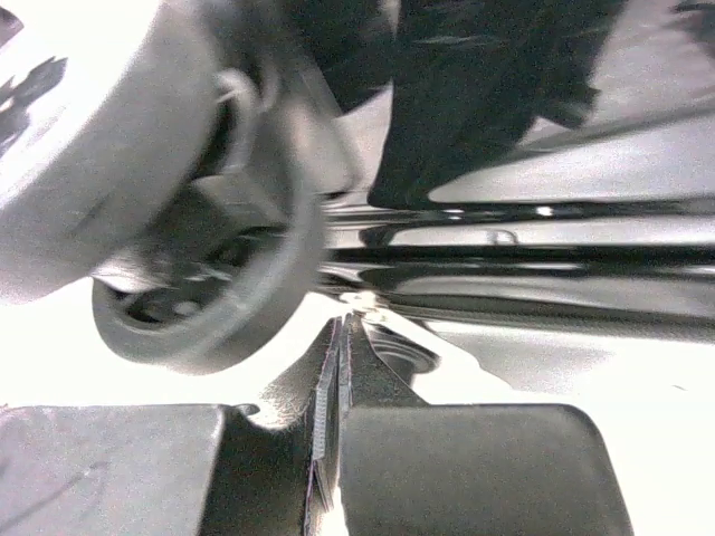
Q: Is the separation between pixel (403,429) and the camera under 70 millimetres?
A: yes
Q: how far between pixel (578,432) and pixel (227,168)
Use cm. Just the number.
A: 9.6
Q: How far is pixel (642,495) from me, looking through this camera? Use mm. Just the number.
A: 186
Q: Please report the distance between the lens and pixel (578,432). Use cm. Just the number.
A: 3.3
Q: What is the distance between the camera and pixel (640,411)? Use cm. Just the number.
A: 19.8
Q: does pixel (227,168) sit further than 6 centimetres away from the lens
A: yes
